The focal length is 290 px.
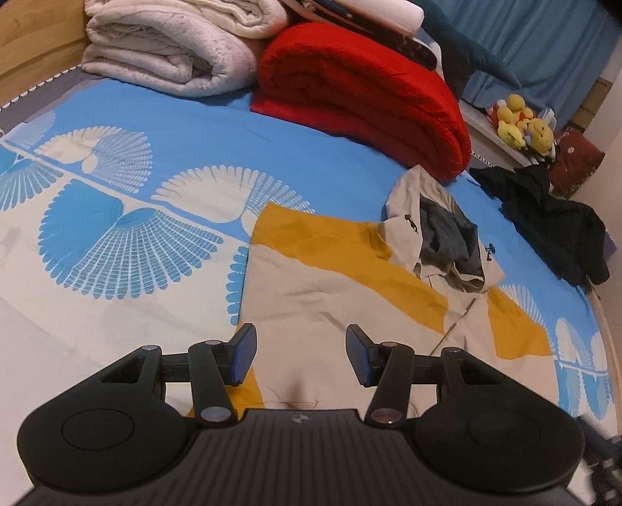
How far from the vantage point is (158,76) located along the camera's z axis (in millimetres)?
540

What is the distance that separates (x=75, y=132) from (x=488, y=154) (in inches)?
56.77

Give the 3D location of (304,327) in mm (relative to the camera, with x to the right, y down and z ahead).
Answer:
(1, 70, 294)

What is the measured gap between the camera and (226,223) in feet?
1.244

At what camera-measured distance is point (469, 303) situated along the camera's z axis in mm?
408

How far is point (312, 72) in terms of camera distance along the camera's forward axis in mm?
527

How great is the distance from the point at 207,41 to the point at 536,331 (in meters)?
0.931

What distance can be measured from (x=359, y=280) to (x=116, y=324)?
0.917 feet

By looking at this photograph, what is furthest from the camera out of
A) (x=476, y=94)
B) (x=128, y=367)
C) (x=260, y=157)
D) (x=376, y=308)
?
(x=476, y=94)

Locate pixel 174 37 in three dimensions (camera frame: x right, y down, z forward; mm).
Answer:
(-293, -503, 459)

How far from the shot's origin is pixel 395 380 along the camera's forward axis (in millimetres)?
76

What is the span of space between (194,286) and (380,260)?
0.237 metres

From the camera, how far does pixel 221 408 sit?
0.203 ft

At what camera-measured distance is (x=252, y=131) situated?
553mm

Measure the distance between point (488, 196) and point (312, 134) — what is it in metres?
0.637

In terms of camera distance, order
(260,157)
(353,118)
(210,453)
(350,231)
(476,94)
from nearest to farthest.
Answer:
(210,453) < (350,231) < (260,157) < (353,118) < (476,94)

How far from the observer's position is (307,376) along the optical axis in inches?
10.40

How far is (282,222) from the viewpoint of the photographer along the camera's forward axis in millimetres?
360

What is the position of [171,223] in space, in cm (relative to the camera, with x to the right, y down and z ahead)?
(-17.4, -4.8, 34.9)

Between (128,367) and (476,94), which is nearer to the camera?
(128,367)

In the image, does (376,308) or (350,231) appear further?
(350,231)

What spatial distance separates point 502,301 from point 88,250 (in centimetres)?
68.4

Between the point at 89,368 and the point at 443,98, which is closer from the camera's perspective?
the point at 89,368
